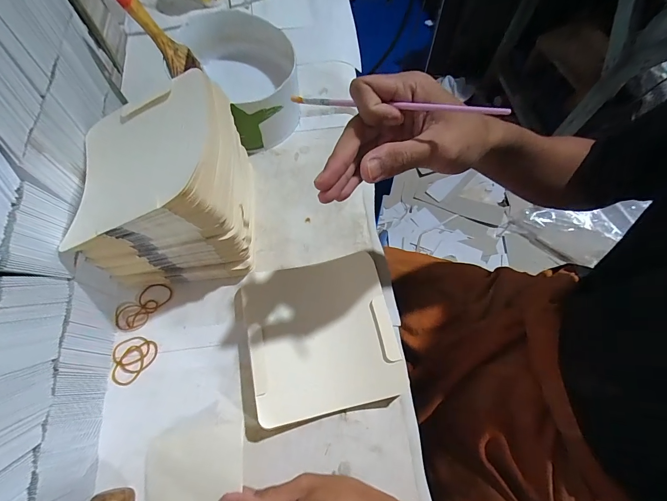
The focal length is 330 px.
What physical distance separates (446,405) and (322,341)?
19.4 centimetres

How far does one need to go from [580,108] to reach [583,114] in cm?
2.2

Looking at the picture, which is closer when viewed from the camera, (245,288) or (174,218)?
(174,218)

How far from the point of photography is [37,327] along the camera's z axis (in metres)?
0.28

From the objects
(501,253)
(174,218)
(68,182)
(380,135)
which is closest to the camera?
(380,135)

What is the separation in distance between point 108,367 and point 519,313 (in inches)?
19.70

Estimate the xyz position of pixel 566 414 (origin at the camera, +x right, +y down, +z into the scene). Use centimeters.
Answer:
(25.6, 18.0, 35.9)

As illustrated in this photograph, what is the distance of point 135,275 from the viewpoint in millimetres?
380

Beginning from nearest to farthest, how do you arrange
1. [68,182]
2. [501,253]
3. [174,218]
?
[174,218] < [68,182] < [501,253]

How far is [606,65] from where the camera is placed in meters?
0.86

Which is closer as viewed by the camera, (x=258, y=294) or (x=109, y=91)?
(x=258, y=294)

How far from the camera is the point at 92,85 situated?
16.08 inches

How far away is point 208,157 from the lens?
0.32 metres

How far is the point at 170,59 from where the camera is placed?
0.43 m

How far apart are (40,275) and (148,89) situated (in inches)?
13.37

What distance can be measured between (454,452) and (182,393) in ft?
1.13

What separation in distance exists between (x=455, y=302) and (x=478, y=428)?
0.17 metres

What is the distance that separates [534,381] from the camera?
1.245ft

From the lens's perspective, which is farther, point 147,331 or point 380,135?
point 147,331

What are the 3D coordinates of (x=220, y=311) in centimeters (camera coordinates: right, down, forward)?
(-13.6, 7.4, 39.4)

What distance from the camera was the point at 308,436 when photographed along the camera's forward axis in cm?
34.8

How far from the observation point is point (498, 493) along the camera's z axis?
1.301 feet

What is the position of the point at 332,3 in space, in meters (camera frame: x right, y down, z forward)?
(-0.001, -0.506, 0.667)
